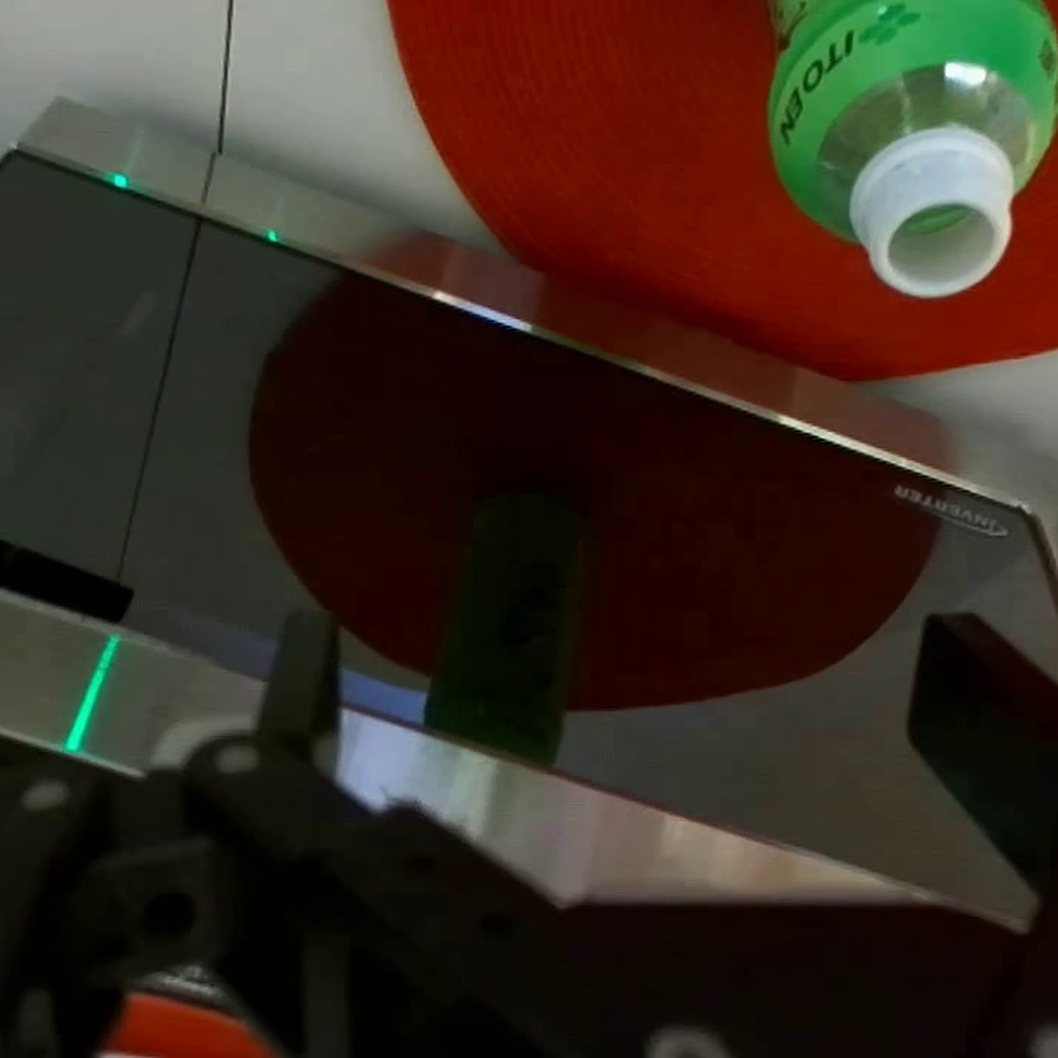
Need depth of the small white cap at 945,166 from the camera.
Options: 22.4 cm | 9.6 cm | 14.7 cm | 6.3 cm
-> 22.4 cm
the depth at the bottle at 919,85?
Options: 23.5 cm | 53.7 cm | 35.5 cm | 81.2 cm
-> 23.5 cm
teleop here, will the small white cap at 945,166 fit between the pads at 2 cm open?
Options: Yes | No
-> No
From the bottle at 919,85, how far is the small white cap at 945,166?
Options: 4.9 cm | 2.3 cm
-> 2.3 cm
